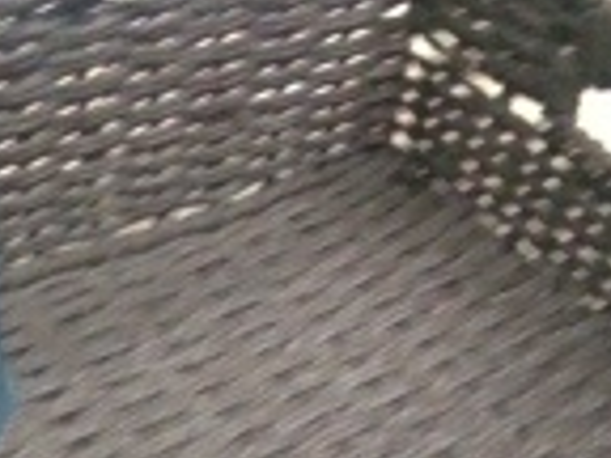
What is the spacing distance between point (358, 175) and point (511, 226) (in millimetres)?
70

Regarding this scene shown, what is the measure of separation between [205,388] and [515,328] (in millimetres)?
117

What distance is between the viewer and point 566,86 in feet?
1.061

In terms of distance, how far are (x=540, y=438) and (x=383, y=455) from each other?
0.177 feet

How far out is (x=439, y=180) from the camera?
39.2 cm

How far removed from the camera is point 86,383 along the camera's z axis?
306 mm

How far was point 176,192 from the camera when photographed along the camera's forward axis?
357 mm

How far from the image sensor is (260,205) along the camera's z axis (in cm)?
37.7

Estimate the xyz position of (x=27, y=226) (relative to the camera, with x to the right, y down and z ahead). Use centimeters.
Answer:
(-9.9, -0.1, 32.3)

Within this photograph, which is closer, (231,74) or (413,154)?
(231,74)

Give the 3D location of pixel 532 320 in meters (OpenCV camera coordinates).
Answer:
(0.084, 0.034, 0.349)

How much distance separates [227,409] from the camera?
12.01 inches

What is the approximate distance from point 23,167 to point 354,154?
0.154 metres

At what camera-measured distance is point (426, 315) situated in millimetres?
346

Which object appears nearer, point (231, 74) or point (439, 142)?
point (231, 74)

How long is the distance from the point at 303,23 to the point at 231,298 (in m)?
0.105

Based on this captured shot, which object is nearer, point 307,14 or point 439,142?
point 307,14

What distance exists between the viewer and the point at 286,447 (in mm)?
297

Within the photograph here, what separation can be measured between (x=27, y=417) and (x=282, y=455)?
0.272ft

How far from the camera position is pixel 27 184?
0.310 m

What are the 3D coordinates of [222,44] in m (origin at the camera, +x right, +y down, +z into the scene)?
(-0.030, -0.065, 0.326)
